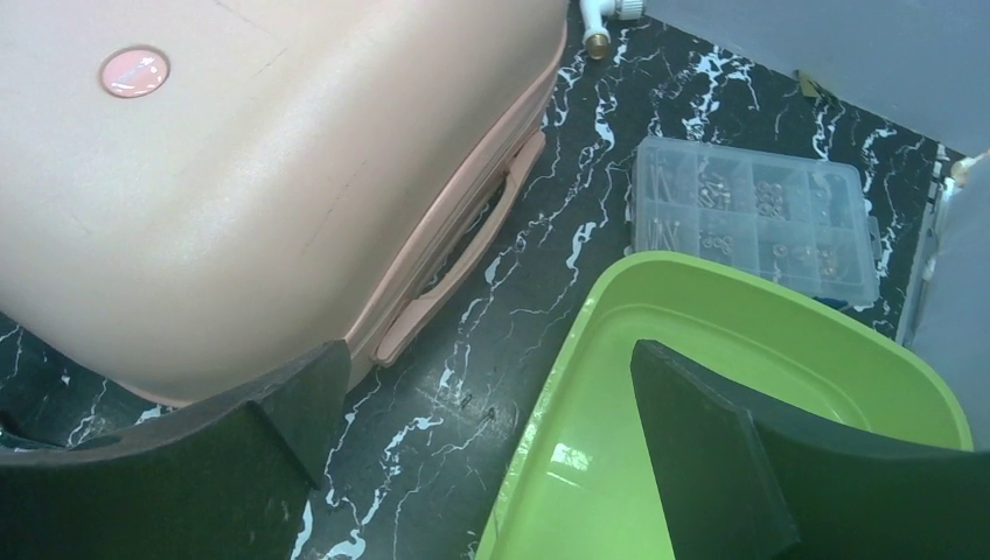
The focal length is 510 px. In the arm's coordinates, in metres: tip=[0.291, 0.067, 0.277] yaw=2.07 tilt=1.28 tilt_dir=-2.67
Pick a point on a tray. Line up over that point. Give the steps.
Tray: at (576, 510)
Spot straight below the gripper: (467, 443)
Error right in the image ≈ 0.080 m
Error up in the image ≈ -0.049 m
Image right, in the arm's axes = (cos(yaw), sin(yaw)) = (cos(2.07), sin(2.07)) = (-0.479, 0.878)
Image up, in the arm's axes = (-sin(yaw), cos(yaw)) = (-0.878, -0.479)
Move = error right × image right + error up × image up = 0.080 × (-0.479, 0.878) + (-0.049) × (-0.878, -0.479) = (0.005, 0.094) m
New position = tip + move = (0.291, 0.067) + (0.005, 0.094) = (0.296, 0.161) m
Distance to move = √(0.005² + 0.094²) = 0.094 m
Lined up before moving (within 0.02 m)? 0.094 ≥ 0.02, so no
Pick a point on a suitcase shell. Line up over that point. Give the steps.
Suitcase shell: at (238, 209)
Spot straight below the gripper: (467, 443)
Error right in the image ≈ -0.098 m
Error up in the image ≈ 0.067 m
Image right, in the arm's axes = (cos(yaw), sin(yaw)) = (cos(2.07), sin(2.07)) = (-0.479, 0.878)
Image up, in the arm's axes = (-sin(yaw), cos(yaw)) = (-0.878, -0.479)
Move = error right × image right + error up × image up = -0.098 × (-0.479, 0.878) + 0.067 × (-0.878, -0.479) = (-0.012, -0.118) m
New position = tip + move = (0.291, 0.067) + (-0.012, -0.118) = (0.279, -0.051) m
Distance to move = √((-0.012)² + (-0.118)²) = 0.119 m
Lined up before moving (within 0.02 m)? 0.119 ≥ 0.02, so no
